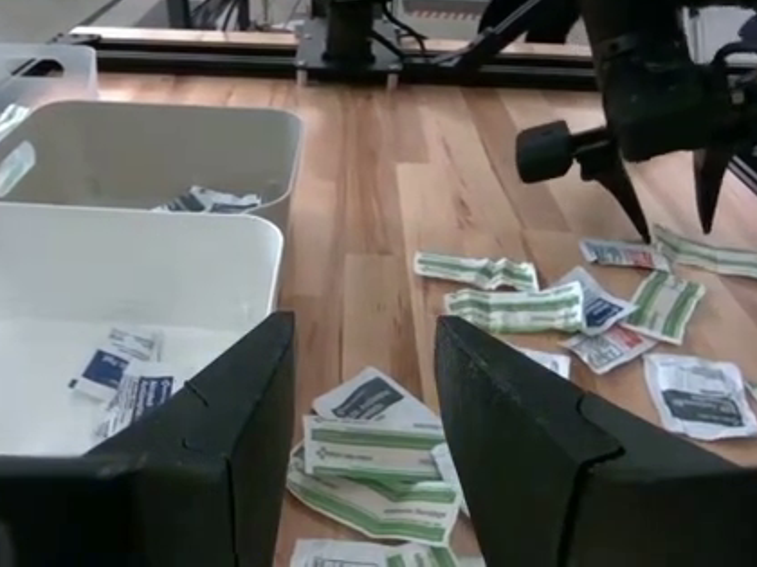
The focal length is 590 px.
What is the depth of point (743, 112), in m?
0.366
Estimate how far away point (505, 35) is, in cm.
66.4
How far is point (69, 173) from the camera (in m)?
0.442
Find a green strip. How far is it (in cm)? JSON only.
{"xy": [410, 530], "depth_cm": 24.7}
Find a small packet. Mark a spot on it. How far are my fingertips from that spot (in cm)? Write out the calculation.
Where the fingertips would meet: pixel (376, 349), depth ≈ 11.0 cm
Small packet: pixel (693, 386), depth ≈ 32.1 cm
Ahead = object depth − fingertip depth = 32.1 − 11.0 = 21.1 cm
Right of the fingertips ≈ 19.5 cm
Down from the fingertips ≈ 5.8 cm
Straight-line distance = √(ahead² + right² + down²) = √(21.1² + 19.5² + 5.8²) = 29.3 cm
